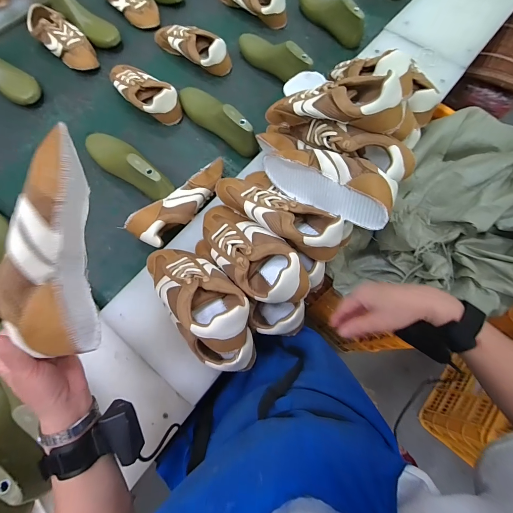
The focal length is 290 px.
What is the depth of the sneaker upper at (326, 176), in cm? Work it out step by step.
Endpoints: (257, 139), (395, 196)
True size ≈ 26.7 cm
Apparent size = √((395 - 257)² + (196 - 139)²) = 149 px
Distance from the camera = focal length × true size / apparent size = 290 × 26.7 / 149 = 52.0 cm
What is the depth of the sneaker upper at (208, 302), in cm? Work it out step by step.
Endpoints: (163, 249), (241, 371)
True size ≈ 23.4 cm
Apparent size = √((241 - 163)² + (371 - 249)²) = 145 px
Distance from the camera = focal length × true size / apparent size = 290 × 23.4 / 145 = 46.8 cm
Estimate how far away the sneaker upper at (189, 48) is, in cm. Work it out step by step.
Endpoints: (156, 30), (232, 68)
True size ≈ 23.0 cm
Apparent size = √((232 - 156)² + (68 - 30)²) = 85 px
Distance from the camera = focal length × true size / apparent size = 290 × 23.0 / 85 = 78.5 cm
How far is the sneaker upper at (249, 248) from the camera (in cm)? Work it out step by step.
Endpoints: (202, 225), (308, 292)
True size ≈ 21.2 cm
Apparent size = √((308 - 202)² + (292 - 225)²) = 125 px
Distance from the camera = focal length × true size / apparent size = 290 × 21.2 / 125 = 49.2 cm
